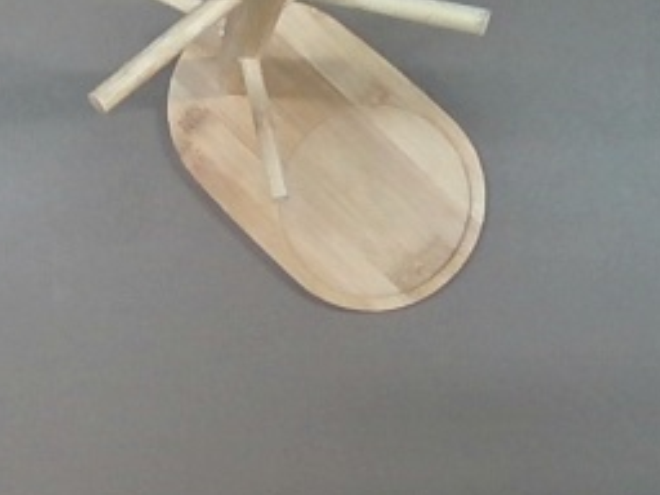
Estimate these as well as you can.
The spot at (135, 186) sits 63.3 cm from the camera.
The spot at (388, 279) sits 64.6 cm from the camera.
The spot at (336, 465) sits 64.9 cm from the camera.
The spot at (179, 467) sits 63.3 cm from the camera.
The spot at (29, 243) sits 62.2 cm from the camera.
